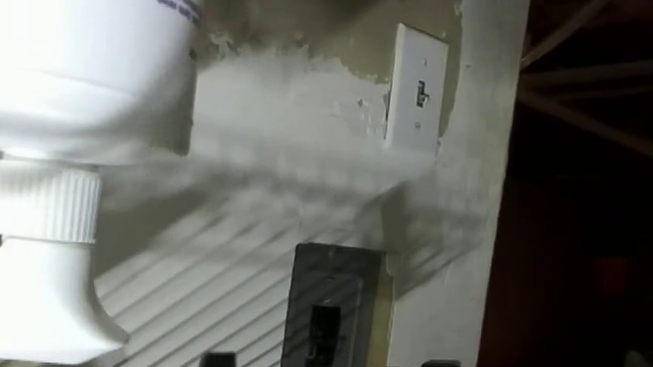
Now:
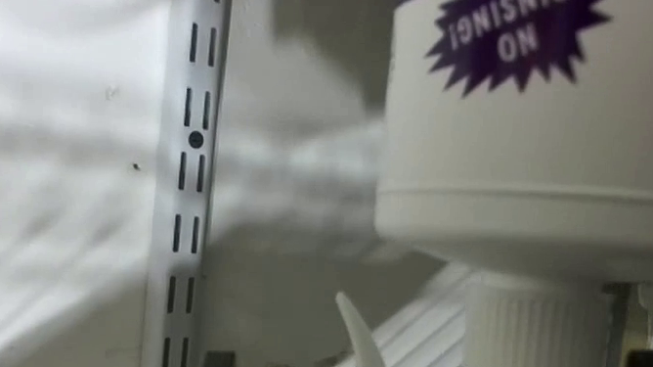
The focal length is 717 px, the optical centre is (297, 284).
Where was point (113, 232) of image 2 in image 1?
out of view
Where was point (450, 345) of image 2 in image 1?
[183, 295]
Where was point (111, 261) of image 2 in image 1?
out of view
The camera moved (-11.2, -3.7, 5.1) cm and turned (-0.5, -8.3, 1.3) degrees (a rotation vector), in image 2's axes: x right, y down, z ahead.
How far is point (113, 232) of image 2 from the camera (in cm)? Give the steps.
In image 1: out of view, so can't triangulate
Depth by eye ≈ 36.0 cm
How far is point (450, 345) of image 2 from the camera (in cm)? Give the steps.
In image 1: (183, 295)
Lens distortion: small
Corrected for the turn = (183, 295) rotated by (0.5, 8.3, -1.3) degrees = (288, 290)
Parallax in x = 288 - 450 = -162 px
Pixels from centre = 288 - 297 = -9 px
Depth = (focal length * move right - pixels from centre * move ahead) / parallax = (717 * (-11.2) - (-9) * 5.1) / (-162) = (-8030.4 - (-45.9)) / (-162) = -7984.5 / (-162) = 49.3 cm
